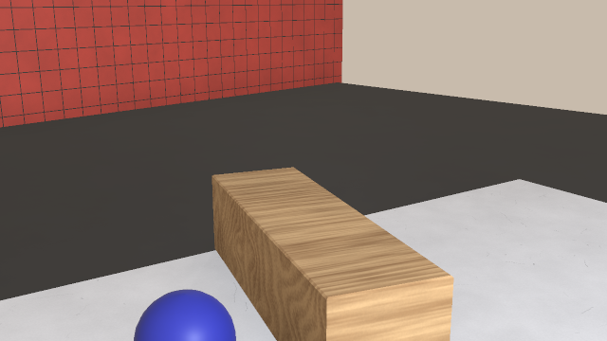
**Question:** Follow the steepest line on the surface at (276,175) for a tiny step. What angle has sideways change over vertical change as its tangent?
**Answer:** 90 degrees.

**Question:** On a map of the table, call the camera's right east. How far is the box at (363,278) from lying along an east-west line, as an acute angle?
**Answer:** 69 degrees.

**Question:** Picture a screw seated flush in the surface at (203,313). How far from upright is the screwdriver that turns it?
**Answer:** 36 degrees.

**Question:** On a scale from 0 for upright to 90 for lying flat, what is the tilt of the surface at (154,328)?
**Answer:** 40 degrees.

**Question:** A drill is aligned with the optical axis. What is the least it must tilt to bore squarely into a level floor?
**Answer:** 75 degrees.

